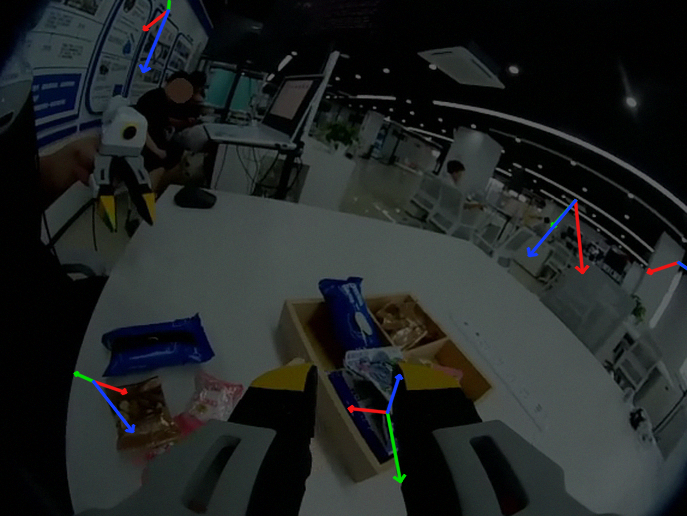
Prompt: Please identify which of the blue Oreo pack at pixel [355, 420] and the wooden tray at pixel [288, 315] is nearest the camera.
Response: That would be the blue Oreo pack.

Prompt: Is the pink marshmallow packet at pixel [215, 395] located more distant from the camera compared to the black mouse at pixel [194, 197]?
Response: No

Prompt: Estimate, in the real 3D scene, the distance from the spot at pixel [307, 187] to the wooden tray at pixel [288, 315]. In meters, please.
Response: It's about 1.892 metres.

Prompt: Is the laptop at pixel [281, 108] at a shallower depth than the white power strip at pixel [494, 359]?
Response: No

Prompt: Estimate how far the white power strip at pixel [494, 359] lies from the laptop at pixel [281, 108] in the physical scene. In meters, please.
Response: About 0.957 metres.

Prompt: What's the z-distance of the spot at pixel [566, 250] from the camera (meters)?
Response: Roughly 3.533 metres.

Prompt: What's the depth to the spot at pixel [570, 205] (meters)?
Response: I'd estimate 3.623 metres.

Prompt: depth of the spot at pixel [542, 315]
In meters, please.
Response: Approximately 0.623 metres.

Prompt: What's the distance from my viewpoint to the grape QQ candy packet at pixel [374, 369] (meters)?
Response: The grape QQ candy packet at pixel [374, 369] sits about 0.212 metres away.

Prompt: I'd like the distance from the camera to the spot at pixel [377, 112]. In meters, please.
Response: It's about 4.833 metres away.

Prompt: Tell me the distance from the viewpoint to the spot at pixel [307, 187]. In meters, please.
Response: Somewhere near 2.031 metres.

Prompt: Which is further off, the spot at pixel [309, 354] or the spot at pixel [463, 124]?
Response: Looks like the spot at pixel [463, 124].

